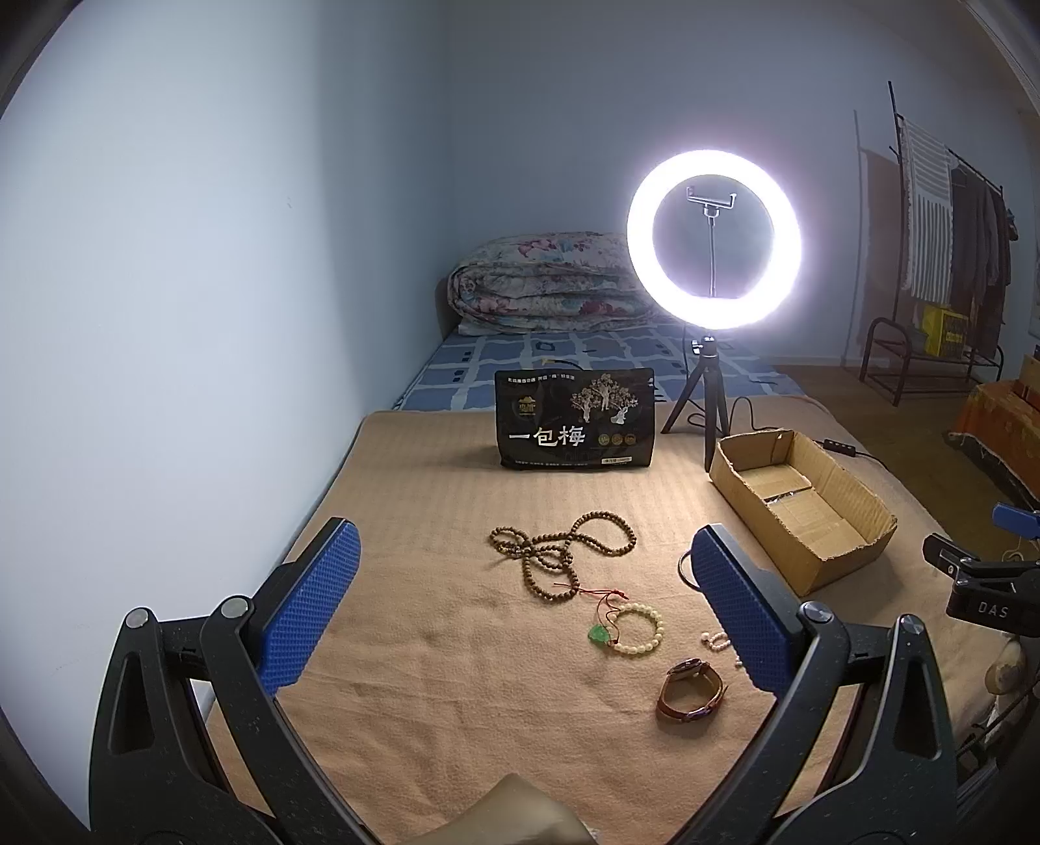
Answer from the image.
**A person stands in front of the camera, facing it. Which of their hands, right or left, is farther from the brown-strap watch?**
right

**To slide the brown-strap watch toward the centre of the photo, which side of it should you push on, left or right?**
right

